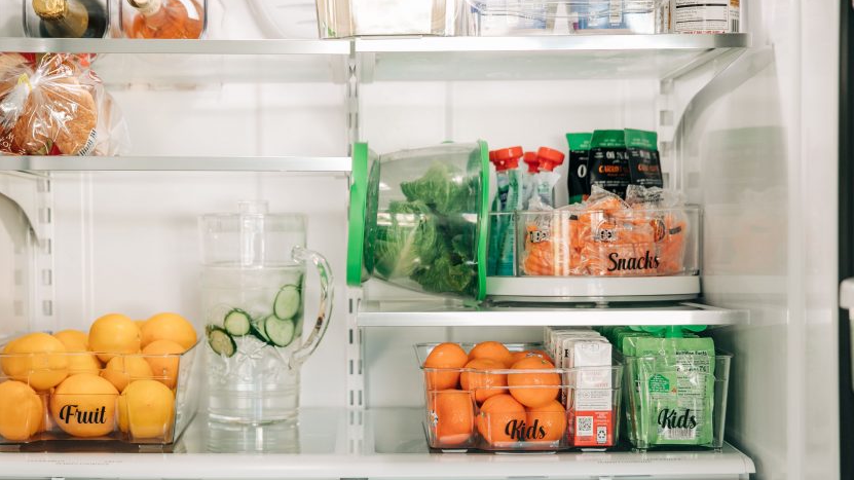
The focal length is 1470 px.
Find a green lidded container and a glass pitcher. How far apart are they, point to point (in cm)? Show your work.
Green lidded container: at (422, 219), depth ≈ 146.5 cm
Glass pitcher: at (257, 311), depth ≈ 150.3 cm
Offset across the image ≈ 19.1 cm
Depth offset = 150.3 - 146.5 = 3.8 cm
Distance = √(offset across the image² + depth offset²) = √(19.1² + 3.8²) = 19.5 cm
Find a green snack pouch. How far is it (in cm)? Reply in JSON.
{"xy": [673, 391], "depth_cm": 143.9}
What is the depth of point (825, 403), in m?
1.336
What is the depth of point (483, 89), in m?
1.663
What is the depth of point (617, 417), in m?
1.439
